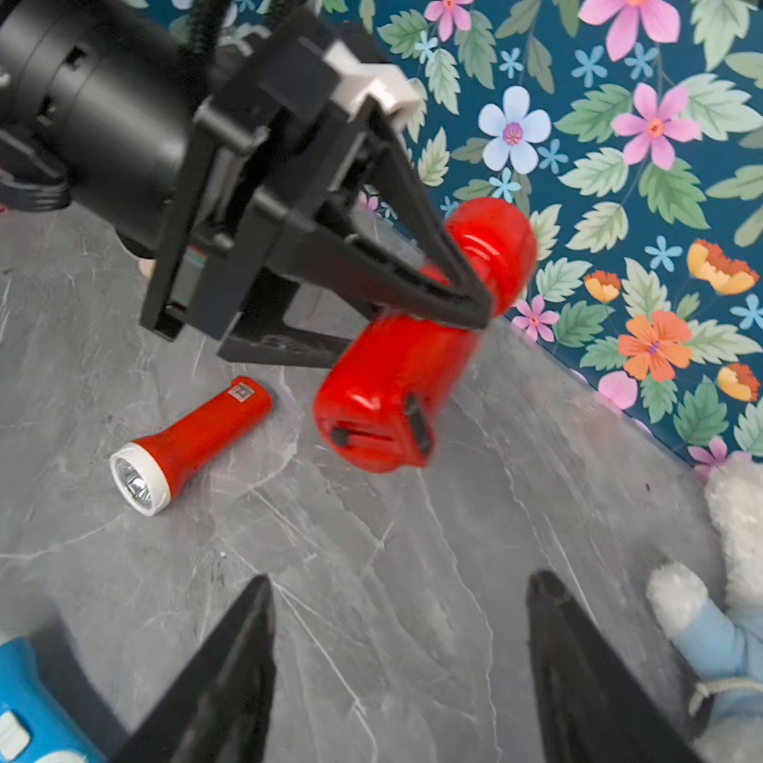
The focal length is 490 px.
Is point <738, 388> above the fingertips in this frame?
Yes.
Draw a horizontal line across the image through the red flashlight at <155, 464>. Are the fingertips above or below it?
In the image, the fingertips are below the red flashlight at <155, 464>.
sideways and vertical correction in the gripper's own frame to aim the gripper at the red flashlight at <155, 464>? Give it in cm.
Move the gripper 15.7 cm left and 13.6 cm down.
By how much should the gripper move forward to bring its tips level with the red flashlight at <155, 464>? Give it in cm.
About 18.7 cm.
